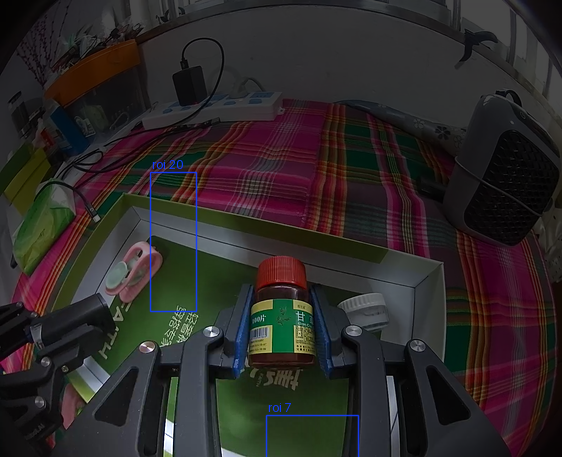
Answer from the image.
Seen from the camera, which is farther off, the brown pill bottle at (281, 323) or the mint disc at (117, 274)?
mint disc
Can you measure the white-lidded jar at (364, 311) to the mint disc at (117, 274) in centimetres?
15.5
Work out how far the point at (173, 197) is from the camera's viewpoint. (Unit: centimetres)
19.1
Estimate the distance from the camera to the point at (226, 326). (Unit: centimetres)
8.4
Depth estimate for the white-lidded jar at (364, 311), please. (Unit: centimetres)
9.7
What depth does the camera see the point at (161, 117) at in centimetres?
29.4
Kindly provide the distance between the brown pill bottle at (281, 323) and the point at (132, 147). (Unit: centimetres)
36.8
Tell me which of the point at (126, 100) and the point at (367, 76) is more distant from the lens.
point at (126, 100)
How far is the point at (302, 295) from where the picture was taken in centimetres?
10.1
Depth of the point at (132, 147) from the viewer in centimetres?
28.1
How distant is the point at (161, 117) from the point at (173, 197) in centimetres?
22.1
